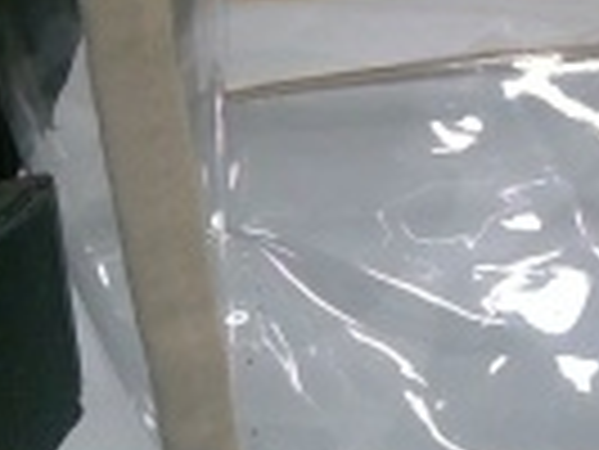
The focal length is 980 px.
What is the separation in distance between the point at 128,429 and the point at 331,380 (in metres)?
0.043

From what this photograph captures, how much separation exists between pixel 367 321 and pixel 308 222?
0.165 feet

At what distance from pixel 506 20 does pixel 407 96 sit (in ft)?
0.288

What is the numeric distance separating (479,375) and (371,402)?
0.083ft

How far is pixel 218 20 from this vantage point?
429 mm

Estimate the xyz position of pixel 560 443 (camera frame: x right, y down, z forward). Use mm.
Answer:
(54, 45, 196)

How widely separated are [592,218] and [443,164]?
53 mm

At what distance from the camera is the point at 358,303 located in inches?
9.59

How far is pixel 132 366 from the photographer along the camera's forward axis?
0.738 ft

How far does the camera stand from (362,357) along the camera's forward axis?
0.739 feet

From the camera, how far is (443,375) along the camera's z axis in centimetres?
21.8

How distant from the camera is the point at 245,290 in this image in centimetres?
25.3

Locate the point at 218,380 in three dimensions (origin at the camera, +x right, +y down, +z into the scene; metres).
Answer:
(-0.010, 0.021, 0.136)

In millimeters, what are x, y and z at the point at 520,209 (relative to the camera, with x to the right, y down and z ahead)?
(64, -5, 275)

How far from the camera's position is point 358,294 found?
246 mm

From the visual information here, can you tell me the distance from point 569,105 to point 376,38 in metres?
0.099

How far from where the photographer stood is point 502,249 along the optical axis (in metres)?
0.258

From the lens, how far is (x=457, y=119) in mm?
329
